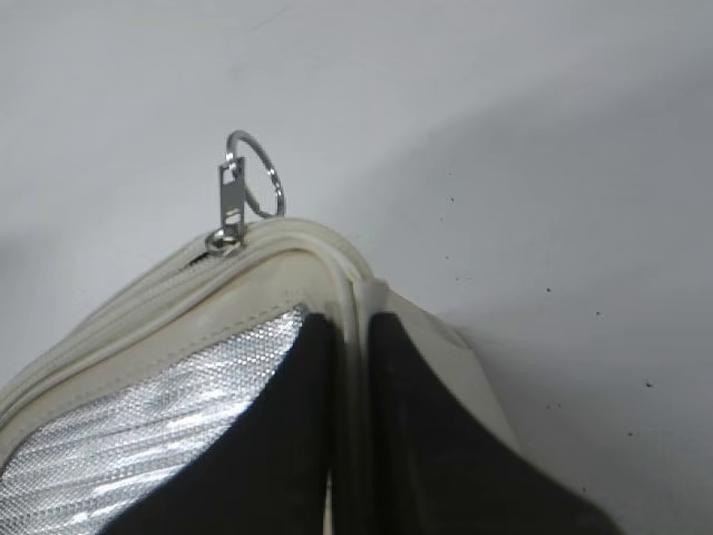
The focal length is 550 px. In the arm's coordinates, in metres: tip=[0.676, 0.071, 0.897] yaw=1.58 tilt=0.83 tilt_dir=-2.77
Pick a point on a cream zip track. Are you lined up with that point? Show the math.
Cream zip track: at (189, 275)
Going straight down, the gripper lands at: (458, 399)
Offset right in the picture ≈ -0.038 m
Offset up in the picture ≈ 0.021 m
Picture right, in the arm's axes = (cos(yaw), sin(yaw)) = (cos(1.58), sin(1.58)) = (-0.009, 1.000)
Picture up, in the arm's axes = (-sin(yaw), cos(yaw)) = (-1.000, -0.009)
Move = offset right · picture right + offset up · picture up = -0.038 · (-0.009, 1.000) + 0.021 · (-1.000, -0.009) = (-0.021, -0.038) m
Target = tip + move = (0.676, 0.071) + (-0.021, -0.038) = (0.655, 0.033) m
Distance to move = √((-0.021)² + (-0.038)²) = 0.043 m
Lined up (within 0.02 m)? 0.043 ≥ 0.02, so no
